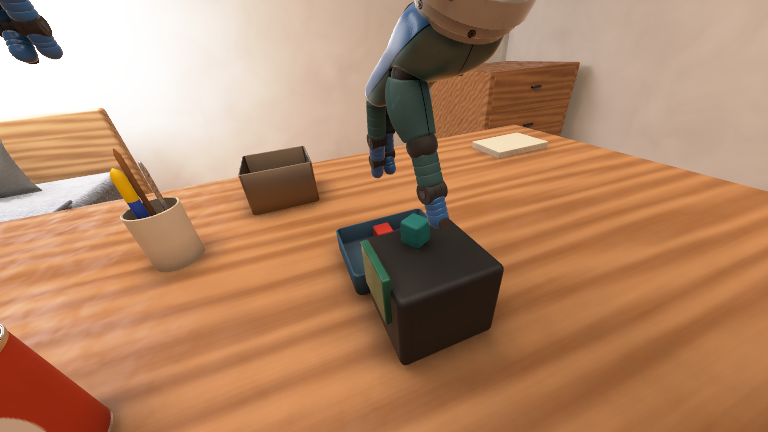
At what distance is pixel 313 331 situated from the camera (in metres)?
0.295

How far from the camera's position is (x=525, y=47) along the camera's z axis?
246.0 cm

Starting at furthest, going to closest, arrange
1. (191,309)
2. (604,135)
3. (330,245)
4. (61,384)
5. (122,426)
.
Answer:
(604,135)
(330,245)
(191,309)
(122,426)
(61,384)

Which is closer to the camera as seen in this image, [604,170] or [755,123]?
[604,170]

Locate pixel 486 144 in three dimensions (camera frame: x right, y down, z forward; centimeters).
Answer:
(27.8, -19.4, 72.9)

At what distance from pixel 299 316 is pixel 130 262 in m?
0.322

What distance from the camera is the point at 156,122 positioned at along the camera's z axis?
6.382ft

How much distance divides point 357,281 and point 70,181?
2.321 metres

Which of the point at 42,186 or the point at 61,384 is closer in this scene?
the point at 61,384

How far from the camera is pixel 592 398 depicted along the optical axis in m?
0.223

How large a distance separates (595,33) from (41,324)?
2.888m

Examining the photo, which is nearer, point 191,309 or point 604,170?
point 191,309

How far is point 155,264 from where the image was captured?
0.390 meters

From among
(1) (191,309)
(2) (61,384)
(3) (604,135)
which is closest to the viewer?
(2) (61,384)

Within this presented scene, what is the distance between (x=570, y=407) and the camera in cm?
21.8

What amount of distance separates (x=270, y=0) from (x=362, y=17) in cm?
66.3

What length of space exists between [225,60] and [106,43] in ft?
2.119

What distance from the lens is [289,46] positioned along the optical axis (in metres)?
2.016

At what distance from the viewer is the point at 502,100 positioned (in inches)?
72.90

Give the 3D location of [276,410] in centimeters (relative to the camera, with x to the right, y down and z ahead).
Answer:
(-9.2, 16.7, 23.1)

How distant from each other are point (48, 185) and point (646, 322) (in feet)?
8.710

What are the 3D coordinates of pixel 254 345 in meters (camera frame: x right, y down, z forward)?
(-0.137, 0.137, 0.285)

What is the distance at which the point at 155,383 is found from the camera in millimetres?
258
